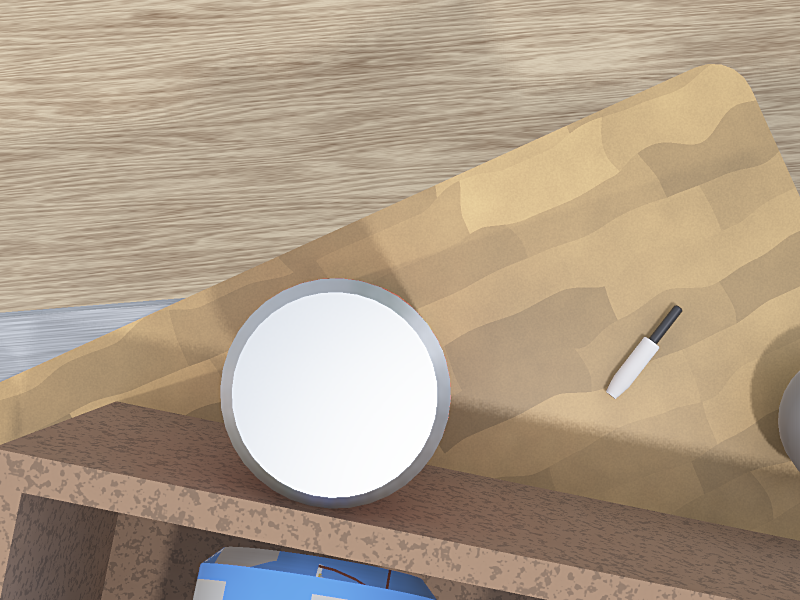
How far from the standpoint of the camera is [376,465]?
0.272m

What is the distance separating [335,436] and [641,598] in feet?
0.323

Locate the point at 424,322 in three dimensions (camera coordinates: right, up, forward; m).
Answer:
(0.007, -0.006, 0.276)

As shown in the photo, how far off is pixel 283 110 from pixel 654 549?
83.1cm

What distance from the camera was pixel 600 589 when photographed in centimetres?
27.4

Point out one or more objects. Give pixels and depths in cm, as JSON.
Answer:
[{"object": "plug", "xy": [641, 356], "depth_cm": 38.7}]

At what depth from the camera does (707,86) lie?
1.291 ft

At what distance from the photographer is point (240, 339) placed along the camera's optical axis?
0.899 feet

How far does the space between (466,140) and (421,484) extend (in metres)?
0.761

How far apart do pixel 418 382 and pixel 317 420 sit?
1.20 inches

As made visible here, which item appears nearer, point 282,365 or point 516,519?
point 282,365

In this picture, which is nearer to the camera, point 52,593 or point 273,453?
point 273,453

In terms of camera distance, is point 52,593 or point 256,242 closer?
point 52,593

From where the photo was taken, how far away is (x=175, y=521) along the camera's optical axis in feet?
0.900

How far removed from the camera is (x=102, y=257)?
1.069 metres

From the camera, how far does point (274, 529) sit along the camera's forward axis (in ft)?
0.900

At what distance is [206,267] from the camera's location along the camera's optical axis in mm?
1069

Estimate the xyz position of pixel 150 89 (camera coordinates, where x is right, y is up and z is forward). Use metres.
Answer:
(-0.276, 0.233, 1.068)
